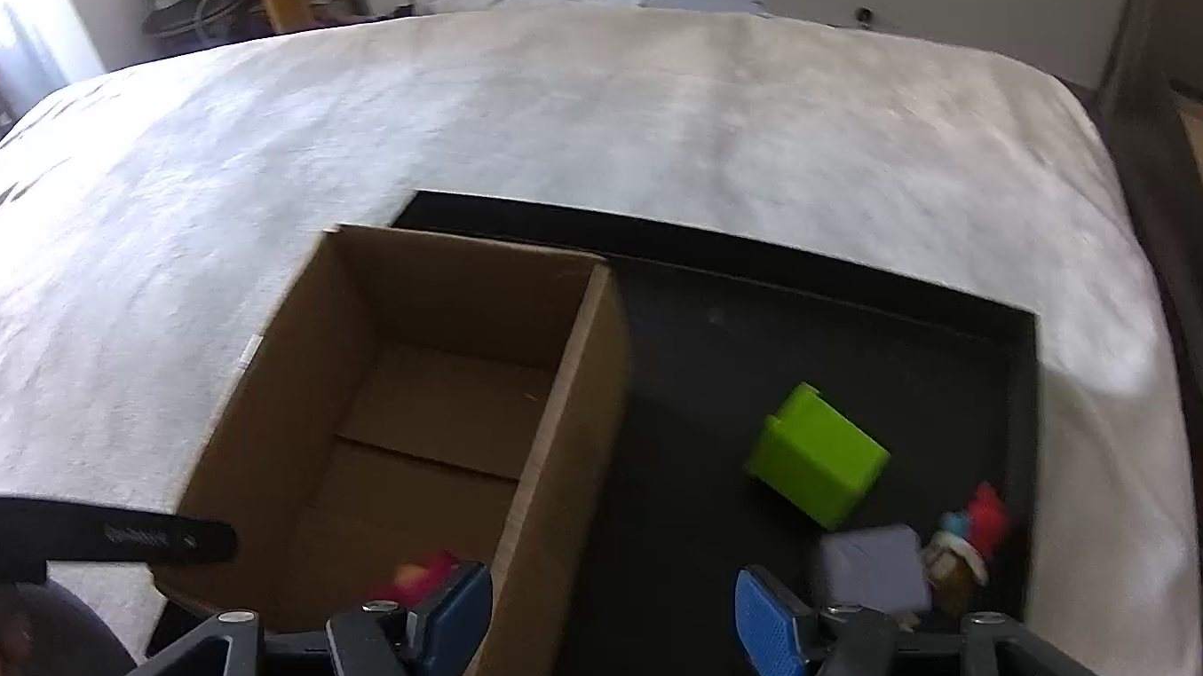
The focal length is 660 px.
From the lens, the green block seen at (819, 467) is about 27.2 centimetres away.
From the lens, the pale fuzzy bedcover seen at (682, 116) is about 50.7 centimetres away.
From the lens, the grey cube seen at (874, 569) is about 25.1 centimetres away.
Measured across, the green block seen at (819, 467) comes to 5.5 centimetres.
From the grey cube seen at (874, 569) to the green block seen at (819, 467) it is 4.9 centimetres.
